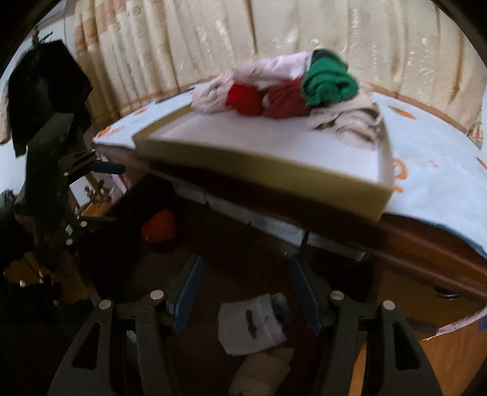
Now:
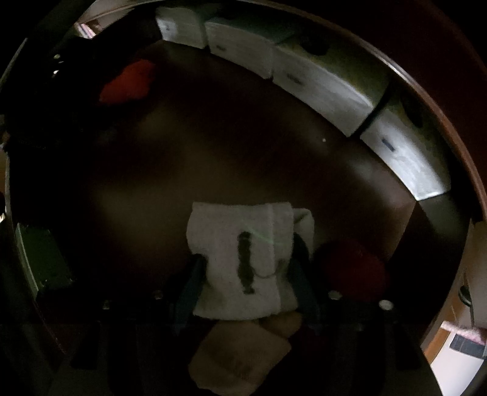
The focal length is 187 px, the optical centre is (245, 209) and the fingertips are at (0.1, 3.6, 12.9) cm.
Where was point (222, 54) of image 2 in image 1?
[218, 209]
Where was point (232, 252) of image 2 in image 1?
[244, 321]
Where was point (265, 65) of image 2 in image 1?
[245, 217]
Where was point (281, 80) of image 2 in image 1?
[255, 223]
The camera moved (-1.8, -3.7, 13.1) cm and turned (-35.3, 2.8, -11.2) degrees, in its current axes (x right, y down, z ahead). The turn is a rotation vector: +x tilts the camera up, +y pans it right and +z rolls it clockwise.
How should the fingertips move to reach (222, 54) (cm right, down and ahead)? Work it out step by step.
Same point in image 1: (218, 209)
Lens distortion: too large to triangulate
Depth by eye: about 15.3 cm
Right of the camera: about -2.5 cm
Down from the camera: about -17.3 cm
From the fingertips = (right, down, depth) - fingertips = (-2.5, -17.3, 15.3) - (0.1, 3.6, 12.9) = (-2.6, -20.9, 2.4) cm
Between the fingers? no
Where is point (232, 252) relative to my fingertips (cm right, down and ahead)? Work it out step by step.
Same point in image 1: (244, 321)
Lens distortion: too large to triangulate
Depth by eye: about 11.0 cm
Right of the camera = (x - centre x) * depth / focal length = (232 - 245) * 11.0 / 187 = -0.8 cm
Down from the camera = (y - centre y) * depth / focal length = (252 - 209) * 11.0 / 187 = 2.5 cm
From the fingertips = (right, down, depth) - fingertips = (-0.8, 2.5, 11.0) - (0.1, 3.6, 12.9) = (-0.9, -1.1, -1.9) cm
Between the fingers? maybe
